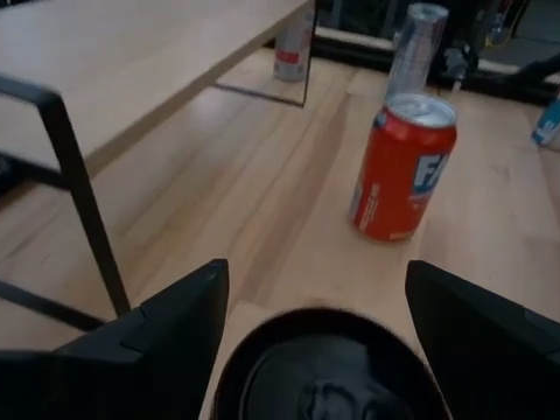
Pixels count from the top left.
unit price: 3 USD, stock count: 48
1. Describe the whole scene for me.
A wrist or gripper camera looks over a wooden tabletop, with dark gripper parts along the bottom edge. A red drink can stands right of centre with a clear container behind it, and a raised wooden shelf on a black metal frame is on the left. Another can is partly visible behind the shelf, and something blue is cut off at the right edge.
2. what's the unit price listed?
The unit price is 3 USD.
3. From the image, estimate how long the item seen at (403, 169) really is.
5.1 in.
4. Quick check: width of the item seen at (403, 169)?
2.5 in.
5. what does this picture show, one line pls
A gripper's view of a wooden table with a red drink can standing on it and a raised wooden shelf to the left.
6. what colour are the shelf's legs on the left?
black
